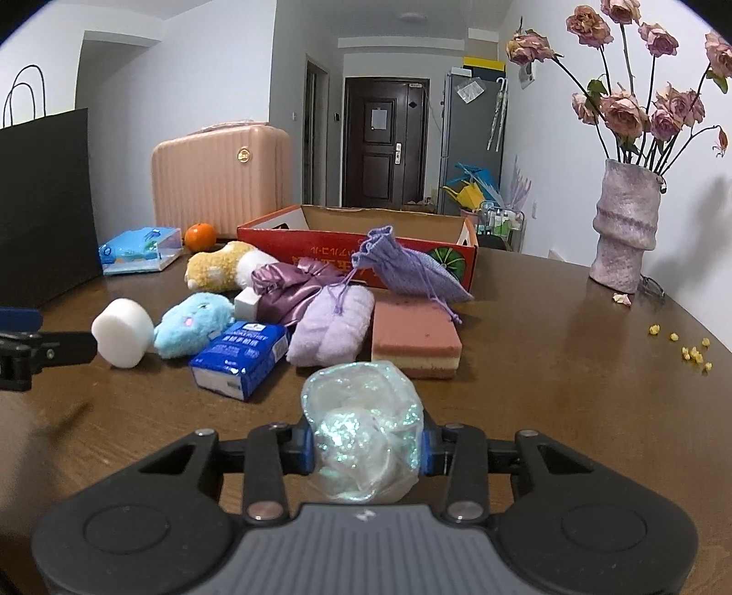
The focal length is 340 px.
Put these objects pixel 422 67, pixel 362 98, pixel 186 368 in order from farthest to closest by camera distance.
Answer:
pixel 362 98, pixel 422 67, pixel 186 368

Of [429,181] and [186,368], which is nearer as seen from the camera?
[186,368]

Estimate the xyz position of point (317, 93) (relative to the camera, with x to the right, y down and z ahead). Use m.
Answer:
(-0.613, -2.893, 3.399)

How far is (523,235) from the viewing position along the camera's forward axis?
1915mm

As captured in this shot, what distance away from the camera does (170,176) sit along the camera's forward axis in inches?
22.97

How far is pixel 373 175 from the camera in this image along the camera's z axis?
453.6cm

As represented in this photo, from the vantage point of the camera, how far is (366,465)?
4.00 inches

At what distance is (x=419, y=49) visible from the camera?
340.8 cm

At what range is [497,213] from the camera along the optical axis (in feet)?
5.968

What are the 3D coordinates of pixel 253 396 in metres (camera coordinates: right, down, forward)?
(-0.087, 0.050, 0.248)

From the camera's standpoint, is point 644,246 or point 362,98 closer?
point 644,246

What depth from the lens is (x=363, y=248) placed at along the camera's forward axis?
0.306 meters

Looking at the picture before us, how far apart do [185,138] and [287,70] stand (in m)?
2.774

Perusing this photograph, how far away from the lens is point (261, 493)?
62 mm

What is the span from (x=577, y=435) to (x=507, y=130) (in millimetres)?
2984

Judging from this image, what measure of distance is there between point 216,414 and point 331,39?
484.1cm

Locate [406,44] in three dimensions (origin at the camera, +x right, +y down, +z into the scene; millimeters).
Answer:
(508, -3773, 3284)

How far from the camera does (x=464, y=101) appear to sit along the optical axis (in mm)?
2417

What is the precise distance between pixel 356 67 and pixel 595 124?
4.658 m

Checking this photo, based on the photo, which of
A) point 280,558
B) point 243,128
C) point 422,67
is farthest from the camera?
point 422,67

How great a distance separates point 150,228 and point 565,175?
1.564 metres

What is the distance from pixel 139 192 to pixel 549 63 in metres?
3.823

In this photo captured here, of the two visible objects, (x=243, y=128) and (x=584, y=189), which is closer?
(x=243, y=128)
